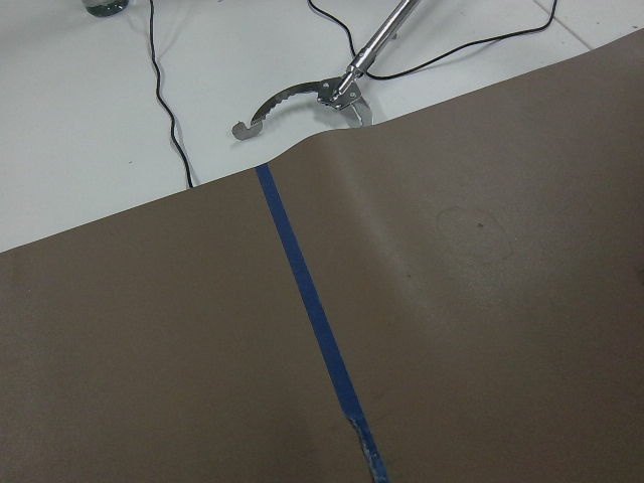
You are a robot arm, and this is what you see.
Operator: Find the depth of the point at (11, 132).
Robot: About 588 millimetres
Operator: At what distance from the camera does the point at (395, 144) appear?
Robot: About 354 millimetres
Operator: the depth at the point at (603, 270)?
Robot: About 280 millimetres
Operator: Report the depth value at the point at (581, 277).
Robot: About 279 millimetres
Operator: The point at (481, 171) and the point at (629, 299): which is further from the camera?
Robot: The point at (481, 171)
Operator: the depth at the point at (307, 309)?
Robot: About 291 millimetres
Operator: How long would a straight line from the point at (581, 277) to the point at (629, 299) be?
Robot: About 27 millimetres
